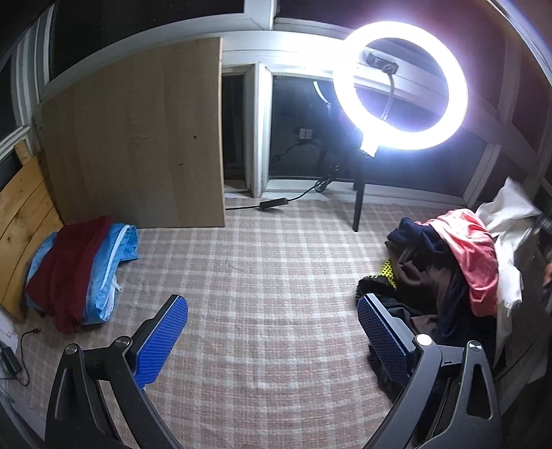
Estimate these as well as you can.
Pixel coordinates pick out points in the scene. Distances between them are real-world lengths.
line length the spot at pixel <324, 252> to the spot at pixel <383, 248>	14.8 cm
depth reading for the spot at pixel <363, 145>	37.1 cm
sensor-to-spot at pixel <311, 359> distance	27.5 cm
